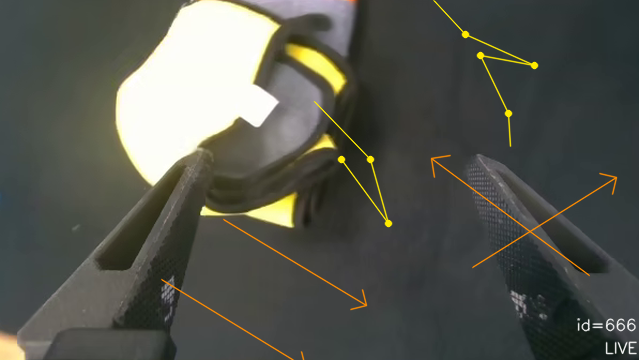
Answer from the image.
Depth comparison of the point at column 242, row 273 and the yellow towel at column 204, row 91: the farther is the point at column 242, row 273.
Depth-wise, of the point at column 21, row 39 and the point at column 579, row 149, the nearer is the point at column 579, row 149.
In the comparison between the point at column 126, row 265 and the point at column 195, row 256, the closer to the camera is the point at column 126, row 265.
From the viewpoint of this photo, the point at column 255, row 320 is 35 centimetres away.
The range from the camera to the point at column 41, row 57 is 39 centimetres.
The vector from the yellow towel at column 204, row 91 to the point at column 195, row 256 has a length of 19 centimetres.
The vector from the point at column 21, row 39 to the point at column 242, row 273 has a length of 37 centimetres.
